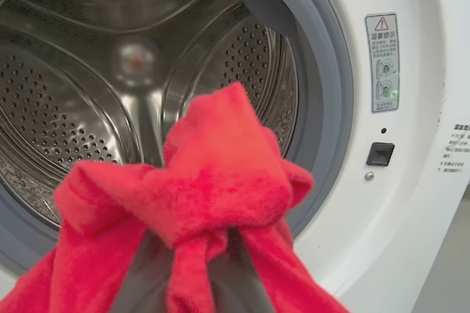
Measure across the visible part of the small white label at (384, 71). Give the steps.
Actual span: about 7.6 cm
Opposite edges: (380, 14), (388, 110)
Span in the image = sqrt((388 - 380)^2 + (110 - 14)^2) = 96 px
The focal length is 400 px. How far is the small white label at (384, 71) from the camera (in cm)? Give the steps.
Distance = focal length * actual span / span in the image = 400 * 7.6 / 96 = 31.7 cm
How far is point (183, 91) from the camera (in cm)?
58.5
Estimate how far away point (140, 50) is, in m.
0.55
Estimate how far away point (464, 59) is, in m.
0.29
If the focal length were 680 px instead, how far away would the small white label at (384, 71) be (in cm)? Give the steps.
Distance = focal length * actual span / span in the image = 680 * 7.6 / 96 = 53.8 cm
